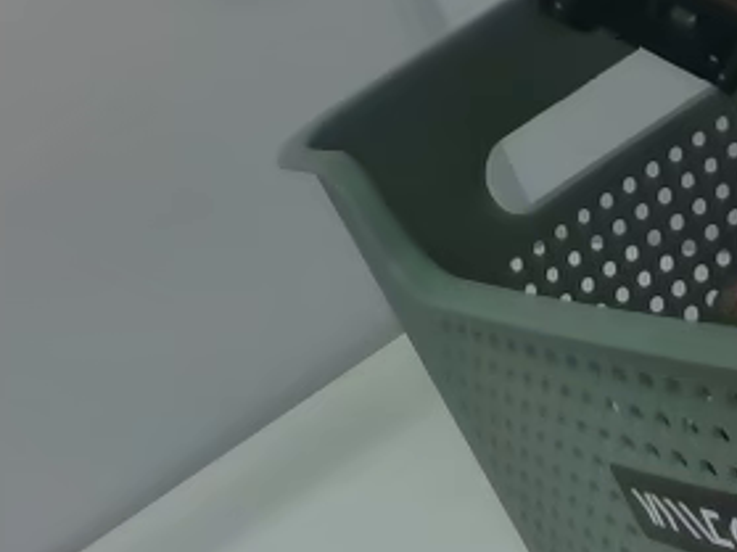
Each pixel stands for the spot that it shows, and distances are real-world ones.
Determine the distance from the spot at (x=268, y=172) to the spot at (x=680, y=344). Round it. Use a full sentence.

The real-world distance between the spot at (x=268, y=172) and the spot at (x=680, y=344) is approximately 61 centimetres.

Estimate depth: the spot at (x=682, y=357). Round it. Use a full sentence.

The depth of the spot at (x=682, y=357) is 30 centimetres.

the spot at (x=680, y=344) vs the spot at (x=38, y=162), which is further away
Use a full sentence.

Of the spot at (x=680, y=344) and the spot at (x=38, y=162), the one farther from the camera is the spot at (x=38, y=162).

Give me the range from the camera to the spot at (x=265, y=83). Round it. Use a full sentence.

The estimated depth of the spot at (x=265, y=83) from the camera is 89 centimetres.

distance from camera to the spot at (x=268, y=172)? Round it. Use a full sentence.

The depth of the spot at (x=268, y=172) is 90 centimetres.

